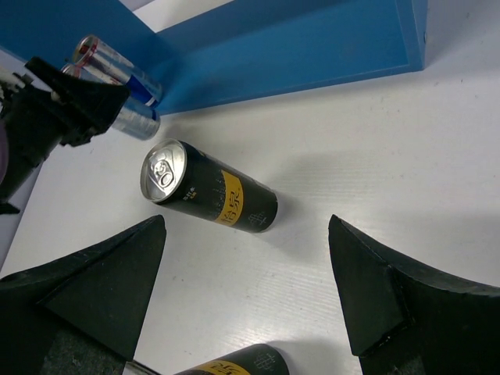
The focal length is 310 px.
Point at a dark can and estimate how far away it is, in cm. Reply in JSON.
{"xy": [186, 181], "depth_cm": 23.4}
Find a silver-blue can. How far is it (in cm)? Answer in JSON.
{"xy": [92, 55], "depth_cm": 44.2}
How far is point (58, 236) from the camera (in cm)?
60.2
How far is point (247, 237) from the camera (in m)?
0.358
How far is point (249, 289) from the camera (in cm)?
33.6
